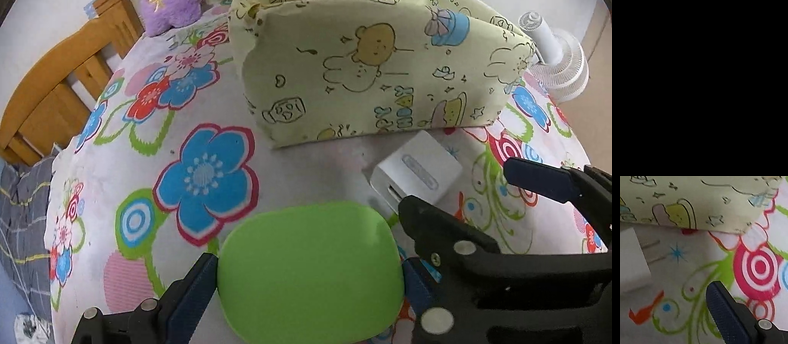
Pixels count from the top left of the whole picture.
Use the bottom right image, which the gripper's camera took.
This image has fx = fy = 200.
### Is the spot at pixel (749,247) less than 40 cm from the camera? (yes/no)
yes

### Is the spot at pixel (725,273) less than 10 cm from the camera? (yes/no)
no

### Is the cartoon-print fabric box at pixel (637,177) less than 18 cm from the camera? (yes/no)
yes

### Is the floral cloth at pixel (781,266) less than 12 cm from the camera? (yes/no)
no

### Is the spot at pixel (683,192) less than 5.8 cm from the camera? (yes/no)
no

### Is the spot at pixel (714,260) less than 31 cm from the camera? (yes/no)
yes

